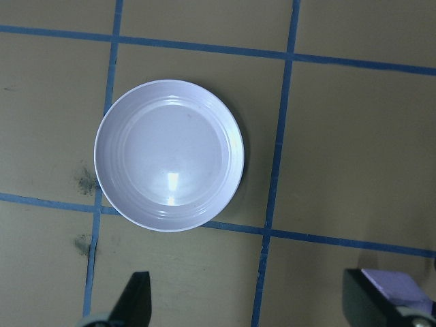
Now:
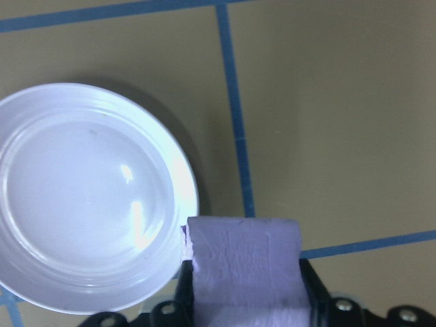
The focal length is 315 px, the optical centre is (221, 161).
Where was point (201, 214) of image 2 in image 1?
[239, 188]
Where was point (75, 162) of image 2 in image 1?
[172, 131]
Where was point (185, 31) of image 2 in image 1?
[262, 71]
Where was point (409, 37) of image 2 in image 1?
[405, 108]
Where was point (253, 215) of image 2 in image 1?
[274, 198]
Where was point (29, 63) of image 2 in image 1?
[165, 66]
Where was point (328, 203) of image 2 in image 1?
[328, 204]
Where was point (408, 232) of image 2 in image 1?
[381, 243]
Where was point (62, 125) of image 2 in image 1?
[172, 106]
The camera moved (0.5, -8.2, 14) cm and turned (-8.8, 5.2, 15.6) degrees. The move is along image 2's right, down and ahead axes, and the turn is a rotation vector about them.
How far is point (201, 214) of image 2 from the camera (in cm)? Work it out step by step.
In image 1: (239, 188)
Lens distortion: small
With the camera's turn undone = (239, 188) rotated by (8.8, -5.2, -15.6) degrees = (211, 138)
Parallax in y = 138 - 214 = -76 px
Pixels from centre = 138 - 161 = -23 px
Depth = (focal length * move down - pixels from centre * move ahead) / parallax = (315 * (-8.2) - (-23) * 14) / (-76) = (-2583 - (-322)) / (-76) = -2261 / (-76) = 29.8 cm
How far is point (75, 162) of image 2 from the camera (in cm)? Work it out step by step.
In image 1: (172, 131)
Lens distortion: small
With the camera's turn undone = (172, 131) rotated by (8.8, -5.2, -15.6) degrees = (128, 100)
Parallax in y = 100 - 162 = -62 px
Pixels from centre = 100 - 161 = -61 px
Depth = (focal length * move down - pixels from centre * move ahead) / parallax = (315 * (-8.2) - (-61) * 14) / (-62) = (-2583 - (-854)) / (-62) = -1729 / (-62) = 27.9 cm
